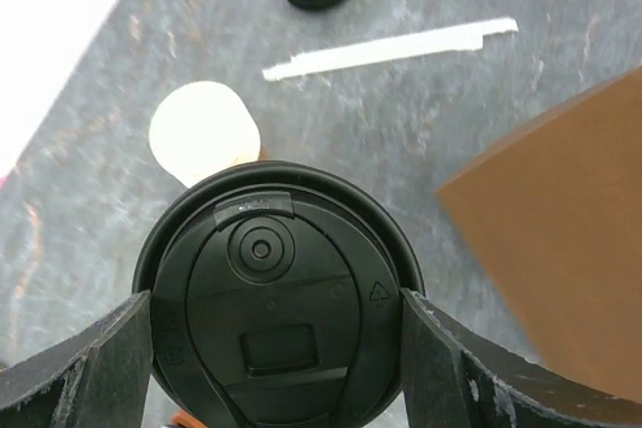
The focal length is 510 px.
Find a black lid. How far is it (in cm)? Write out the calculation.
Position in the image: (277, 269)
Edge pixels: (136, 273), (398, 334)
Size in pixels = sqrt((398 - 136)**2 + (334 - 273)**2) = 269 px
Real size ~ 7.8 cm
Distance from the camera = focal length * real size / size in pixels = 510 * 7.8 / 269 = 14.8 cm
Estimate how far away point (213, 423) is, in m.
0.14
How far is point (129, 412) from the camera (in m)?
0.12
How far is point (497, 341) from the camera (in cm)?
46.1
